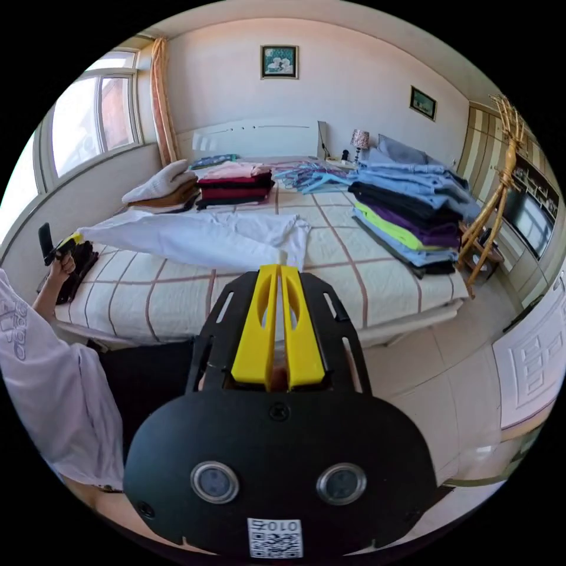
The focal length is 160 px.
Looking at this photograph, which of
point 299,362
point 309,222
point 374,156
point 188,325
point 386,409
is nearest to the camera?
point 386,409

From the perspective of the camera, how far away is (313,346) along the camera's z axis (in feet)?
0.230

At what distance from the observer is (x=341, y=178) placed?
92.5cm

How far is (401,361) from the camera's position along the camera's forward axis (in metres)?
0.845

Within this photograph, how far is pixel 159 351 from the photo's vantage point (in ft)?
1.089

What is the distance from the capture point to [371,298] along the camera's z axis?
395 mm

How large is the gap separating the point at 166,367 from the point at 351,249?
617 mm

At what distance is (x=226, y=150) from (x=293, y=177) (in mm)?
1666

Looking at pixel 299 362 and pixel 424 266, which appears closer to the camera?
pixel 299 362

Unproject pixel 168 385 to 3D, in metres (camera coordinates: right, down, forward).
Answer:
(-0.261, 0.222, 0.283)

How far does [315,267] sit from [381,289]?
0.192m

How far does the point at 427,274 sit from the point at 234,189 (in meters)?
0.836

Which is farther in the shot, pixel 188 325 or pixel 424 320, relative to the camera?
pixel 424 320

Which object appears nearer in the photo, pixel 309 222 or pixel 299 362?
pixel 299 362

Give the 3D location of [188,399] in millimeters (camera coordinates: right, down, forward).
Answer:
(-34, 39, 45)

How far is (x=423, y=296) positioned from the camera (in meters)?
0.397

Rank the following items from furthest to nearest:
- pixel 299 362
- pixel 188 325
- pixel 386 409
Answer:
pixel 188 325
pixel 299 362
pixel 386 409

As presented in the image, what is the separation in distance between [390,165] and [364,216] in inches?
9.46

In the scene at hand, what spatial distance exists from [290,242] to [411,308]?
427 millimetres

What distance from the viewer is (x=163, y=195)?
0.628 meters

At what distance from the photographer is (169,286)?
0.401 metres

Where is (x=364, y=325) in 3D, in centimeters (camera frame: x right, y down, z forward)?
(21.5, 9.8, 40.4)

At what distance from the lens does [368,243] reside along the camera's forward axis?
1.739 feet
